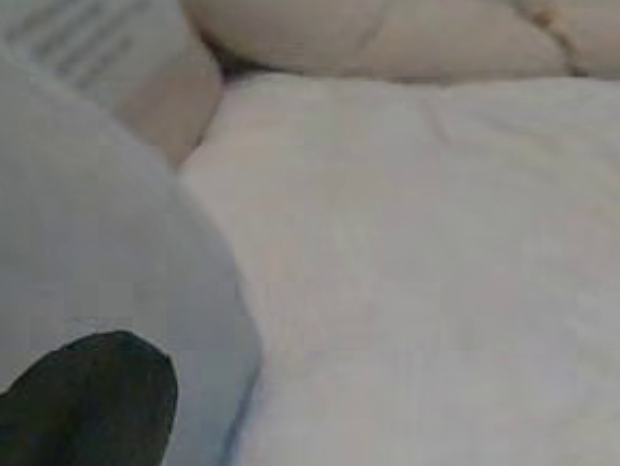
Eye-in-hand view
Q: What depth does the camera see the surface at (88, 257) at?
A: 33.8 cm.
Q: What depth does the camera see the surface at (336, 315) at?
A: 57.5 cm.
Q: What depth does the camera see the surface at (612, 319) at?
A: 56.7 cm.
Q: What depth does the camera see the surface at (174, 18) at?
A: 96.6 cm.
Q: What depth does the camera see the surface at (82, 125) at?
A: 39.6 cm.
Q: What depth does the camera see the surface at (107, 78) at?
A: 77.1 cm.
